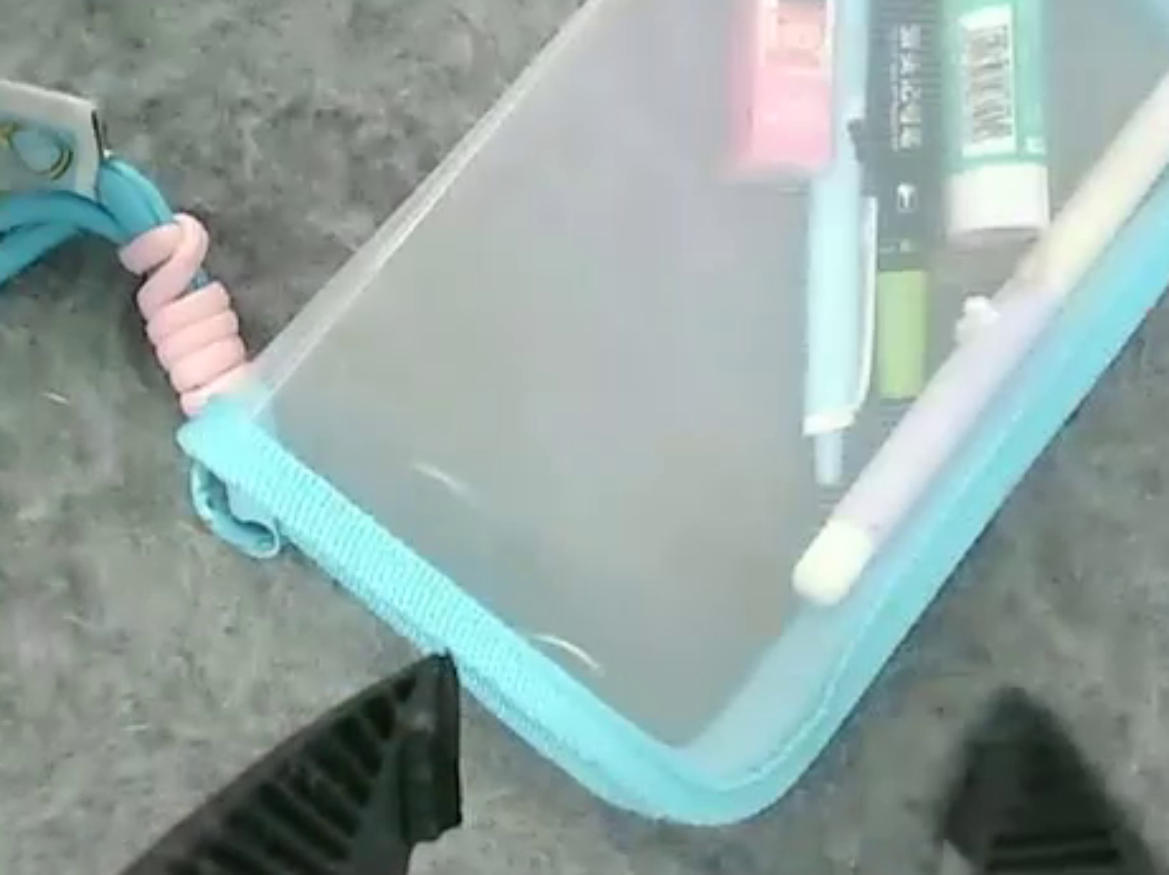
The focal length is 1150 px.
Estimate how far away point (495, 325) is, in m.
0.229
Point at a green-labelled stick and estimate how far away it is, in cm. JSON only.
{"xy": [995, 72], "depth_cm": 24.0}
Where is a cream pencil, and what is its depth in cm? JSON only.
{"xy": [1020, 325], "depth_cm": 23.6}
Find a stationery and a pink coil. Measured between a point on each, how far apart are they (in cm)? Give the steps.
Stationery: at (919, 135), depth ≈ 23.8 cm
Pink coil: at (186, 315), depth ≈ 20.9 cm
Difference in the image plane ≈ 14.9 cm
Depth difference = 23.8 - 20.9 = 2.9 cm
Straight-line distance = √(difference in the image plane² + depth difference²) = √(14.9² + 2.9²) = 15.2 cm
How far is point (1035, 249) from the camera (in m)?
0.239
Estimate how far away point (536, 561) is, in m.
0.229
